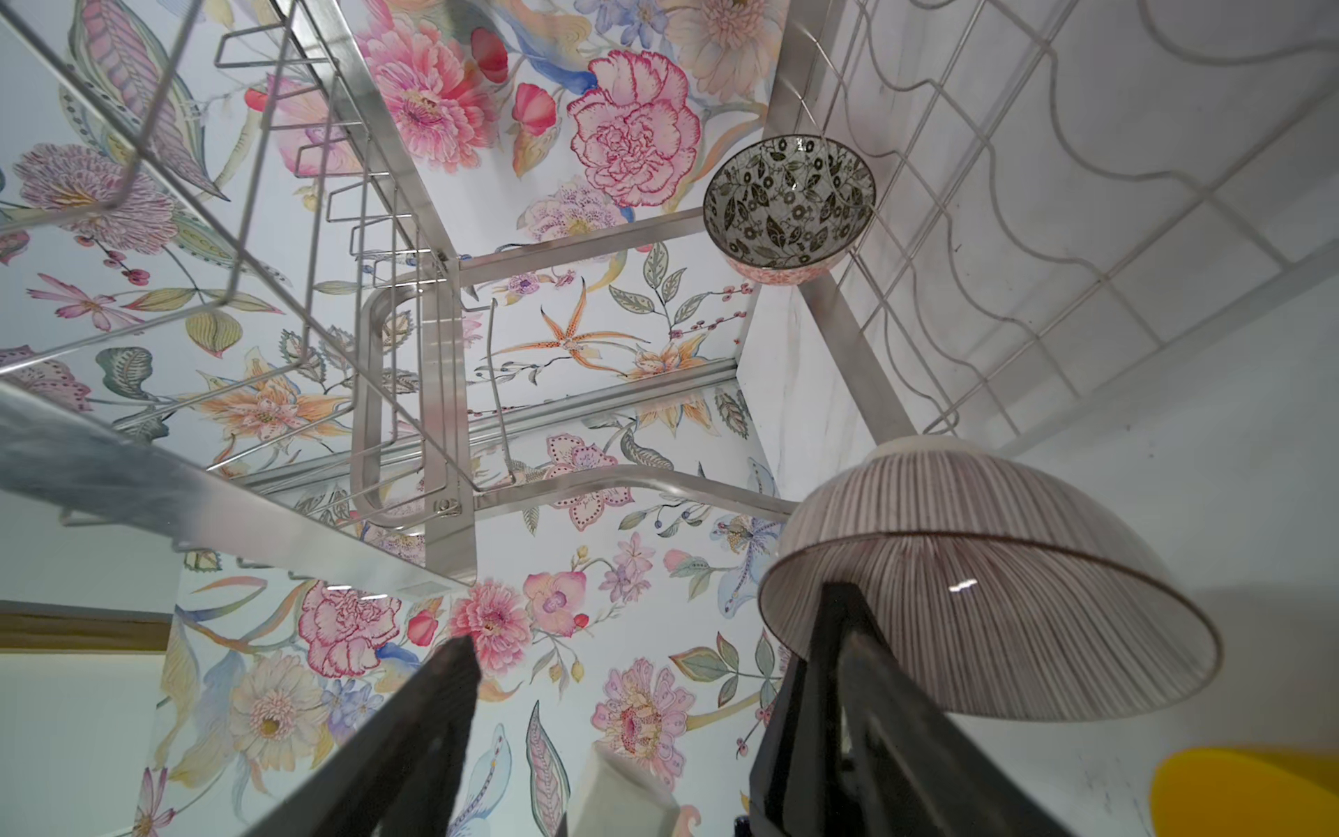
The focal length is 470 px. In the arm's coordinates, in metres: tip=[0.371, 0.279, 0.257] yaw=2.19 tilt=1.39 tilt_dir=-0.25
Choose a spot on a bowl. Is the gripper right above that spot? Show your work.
Bowl: pixel (788, 204)
Spot straight below the gripper: (1077, 552)
Error right in the image ≈ -0.264 m
Error up in the image ≈ -0.172 m (measured in the arm's xy plane; from this camera angle, the point appears above the landing spot)
Image right, in the arm's axes = (cos(yaw), sin(yaw)) = (cos(2.19), sin(2.19)) = (-0.580, 0.814)
Image up, in the arm's axes = (-sin(yaw), cos(yaw)) = (-0.814, -0.580)
Move = error right × image right + error up × image up = -0.264 × (-0.580, 0.814) + (-0.172) × (-0.814, -0.580) = (0.293, -0.115) m
Goal = tip + move = (0.371, 0.279) + (0.293, -0.115) = (0.664, 0.164) m
Length of the move = √(0.293² + (-0.115)²) = 0.315 m
Lined up (within 0.02 m)? 0.315 ≥ 0.02, so no
